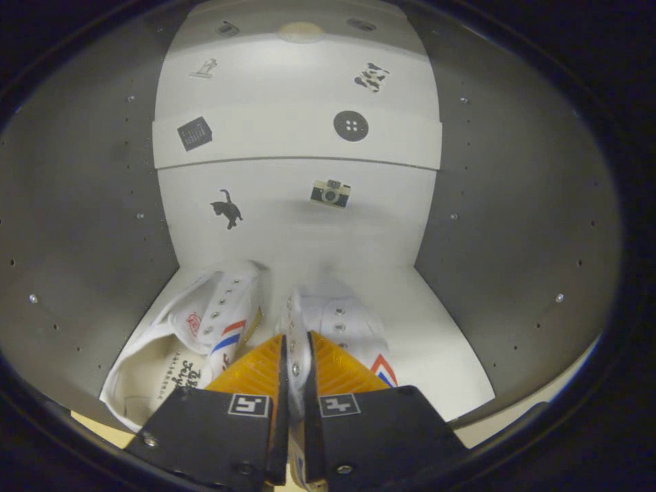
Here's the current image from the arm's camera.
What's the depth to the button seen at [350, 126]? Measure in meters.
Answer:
0.21 meters
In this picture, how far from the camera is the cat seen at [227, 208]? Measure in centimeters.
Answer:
23 centimeters
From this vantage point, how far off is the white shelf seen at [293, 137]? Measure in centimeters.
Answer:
20 centimeters
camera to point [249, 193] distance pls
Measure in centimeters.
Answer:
23 centimeters
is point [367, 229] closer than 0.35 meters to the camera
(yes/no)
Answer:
Yes
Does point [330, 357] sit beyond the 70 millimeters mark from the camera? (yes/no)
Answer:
Yes
